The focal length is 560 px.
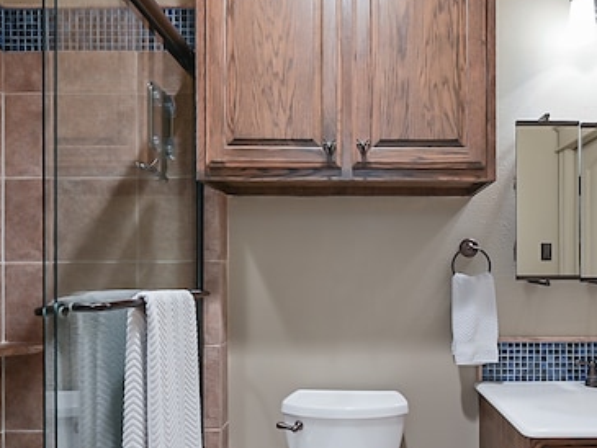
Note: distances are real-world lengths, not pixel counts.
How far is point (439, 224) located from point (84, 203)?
4.18 feet

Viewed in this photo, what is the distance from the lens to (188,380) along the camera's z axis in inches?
62.1

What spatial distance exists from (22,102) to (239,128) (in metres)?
0.90

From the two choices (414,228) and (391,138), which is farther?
(414,228)

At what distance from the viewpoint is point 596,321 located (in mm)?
1980

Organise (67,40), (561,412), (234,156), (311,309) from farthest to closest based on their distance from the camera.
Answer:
(311,309), (234,156), (561,412), (67,40)

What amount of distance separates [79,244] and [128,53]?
0.57 meters

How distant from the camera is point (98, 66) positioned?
4.54 feet

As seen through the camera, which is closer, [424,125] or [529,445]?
[529,445]

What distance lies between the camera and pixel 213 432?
78.5 inches

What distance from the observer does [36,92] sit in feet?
7.20

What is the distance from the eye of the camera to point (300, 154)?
1782mm

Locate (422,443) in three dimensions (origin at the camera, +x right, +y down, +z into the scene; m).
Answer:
(0.47, 0.84, 2.02)

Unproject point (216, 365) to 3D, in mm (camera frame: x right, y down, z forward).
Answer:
(-288, 510, 2015)

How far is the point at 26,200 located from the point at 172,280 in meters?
0.76

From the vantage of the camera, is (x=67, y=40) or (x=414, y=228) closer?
(x=67, y=40)

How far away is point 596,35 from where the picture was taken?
206cm

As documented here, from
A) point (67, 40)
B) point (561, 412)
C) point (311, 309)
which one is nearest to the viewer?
point (67, 40)

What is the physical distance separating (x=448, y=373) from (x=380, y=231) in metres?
0.60

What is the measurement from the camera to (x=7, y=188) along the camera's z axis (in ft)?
7.10

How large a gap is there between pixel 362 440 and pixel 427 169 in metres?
0.92

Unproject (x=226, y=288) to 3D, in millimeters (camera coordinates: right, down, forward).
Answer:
(-264, 247, 2133)

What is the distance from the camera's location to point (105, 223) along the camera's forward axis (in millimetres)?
1374
